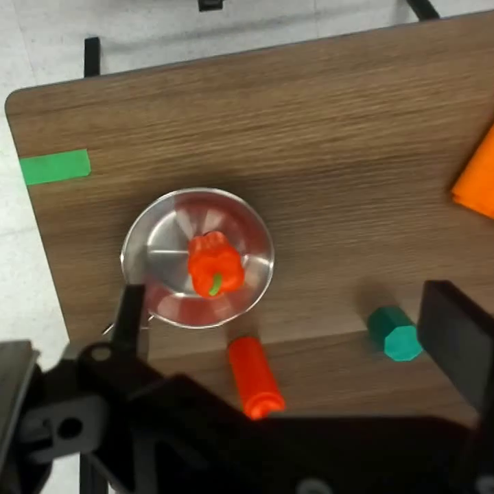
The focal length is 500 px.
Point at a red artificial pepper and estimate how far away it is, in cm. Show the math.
Position in the image: (215, 268)
Opposite edges: (188, 272), (239, 255)
Size in the image = √((239 − 188)² + (272 − 255)²) = 54 px
True size ≈ 4.5 cm
Depth = focal length × true size ÷ size in the image = 500 × 4.5 ÷ 54 = 41.7 cm
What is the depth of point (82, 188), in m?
0.449
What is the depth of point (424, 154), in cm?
44.6
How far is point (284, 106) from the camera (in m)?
0.429
